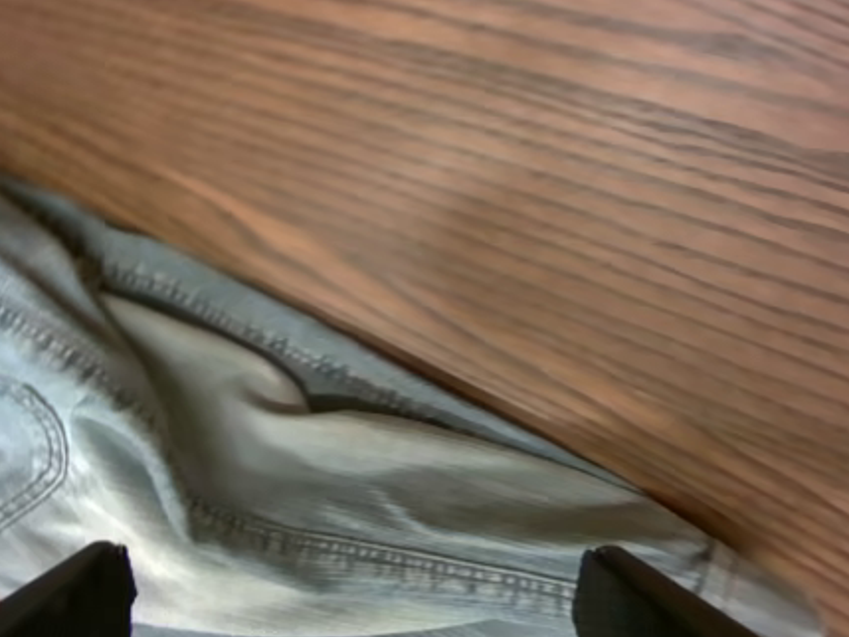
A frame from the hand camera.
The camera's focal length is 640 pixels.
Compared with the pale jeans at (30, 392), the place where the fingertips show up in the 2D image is lower.
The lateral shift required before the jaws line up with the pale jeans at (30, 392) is 14.0 cm to the left.
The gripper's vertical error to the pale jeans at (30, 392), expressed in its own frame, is 6.3 cm down.
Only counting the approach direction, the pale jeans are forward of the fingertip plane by 17.0 cm.
